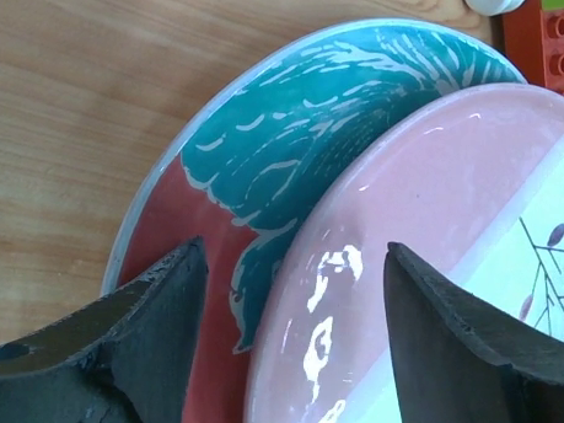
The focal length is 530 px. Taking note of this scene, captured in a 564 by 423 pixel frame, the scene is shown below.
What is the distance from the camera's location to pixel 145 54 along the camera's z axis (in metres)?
0.162

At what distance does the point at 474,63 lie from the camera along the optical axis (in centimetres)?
18.4

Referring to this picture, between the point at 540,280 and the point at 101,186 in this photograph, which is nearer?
the point at 101,186

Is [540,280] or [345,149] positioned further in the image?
[540,280]

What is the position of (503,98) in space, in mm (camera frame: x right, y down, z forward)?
(76, -39, 178)

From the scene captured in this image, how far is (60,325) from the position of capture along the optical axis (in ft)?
0.294

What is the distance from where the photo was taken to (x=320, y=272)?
15.4cm

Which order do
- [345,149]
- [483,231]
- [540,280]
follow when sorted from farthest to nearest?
[540,280] > [483,231] > [345,149]

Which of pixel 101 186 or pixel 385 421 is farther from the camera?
pixel 385 421

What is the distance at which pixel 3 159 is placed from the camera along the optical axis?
14.6cm

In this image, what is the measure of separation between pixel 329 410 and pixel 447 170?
0.281ft

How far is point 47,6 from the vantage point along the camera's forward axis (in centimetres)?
14.5

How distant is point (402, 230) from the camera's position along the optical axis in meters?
0.170

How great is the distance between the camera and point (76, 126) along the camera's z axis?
0.508 feet

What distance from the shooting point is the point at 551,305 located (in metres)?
0.215

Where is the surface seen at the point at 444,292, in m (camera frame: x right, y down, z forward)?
(0.032, 0.016, 0.105)

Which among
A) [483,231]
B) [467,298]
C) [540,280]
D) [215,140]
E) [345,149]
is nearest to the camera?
[467,298]

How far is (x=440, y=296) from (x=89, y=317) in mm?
64

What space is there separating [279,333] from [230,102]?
0.214 ft

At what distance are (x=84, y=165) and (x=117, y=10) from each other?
1.84 inches

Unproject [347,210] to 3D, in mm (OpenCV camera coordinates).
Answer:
(19, 0, 155)

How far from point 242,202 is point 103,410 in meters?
0.086

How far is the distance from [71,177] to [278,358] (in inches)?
3.13
